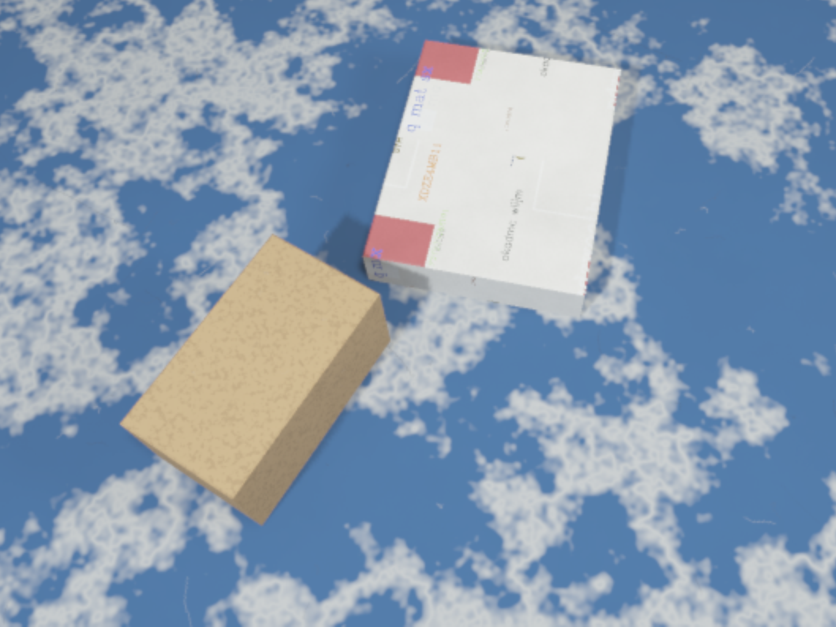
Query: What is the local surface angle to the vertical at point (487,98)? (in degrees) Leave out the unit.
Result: 90
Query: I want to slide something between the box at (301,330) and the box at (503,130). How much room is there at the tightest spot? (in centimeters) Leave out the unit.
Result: 2
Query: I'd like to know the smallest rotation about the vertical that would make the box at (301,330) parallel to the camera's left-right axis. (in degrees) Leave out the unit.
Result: 57
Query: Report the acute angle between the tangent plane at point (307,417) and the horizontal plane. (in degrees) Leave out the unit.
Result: 90
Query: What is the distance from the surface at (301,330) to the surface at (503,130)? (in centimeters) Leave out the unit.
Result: 13
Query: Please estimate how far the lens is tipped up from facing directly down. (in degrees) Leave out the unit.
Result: 24
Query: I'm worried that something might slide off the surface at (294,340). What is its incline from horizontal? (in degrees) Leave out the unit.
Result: 0
